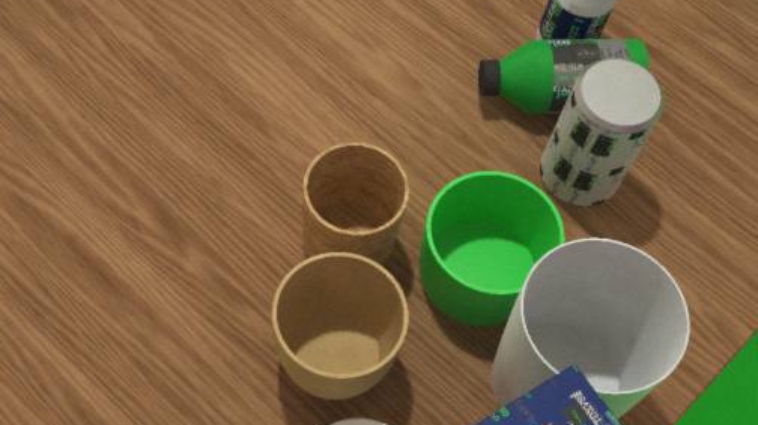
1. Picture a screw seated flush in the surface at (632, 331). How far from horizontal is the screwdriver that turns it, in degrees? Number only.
3
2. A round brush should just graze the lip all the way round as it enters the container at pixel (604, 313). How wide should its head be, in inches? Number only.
4.2
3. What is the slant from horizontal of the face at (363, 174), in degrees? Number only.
89
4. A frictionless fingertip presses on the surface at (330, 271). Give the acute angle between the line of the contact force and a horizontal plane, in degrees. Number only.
3
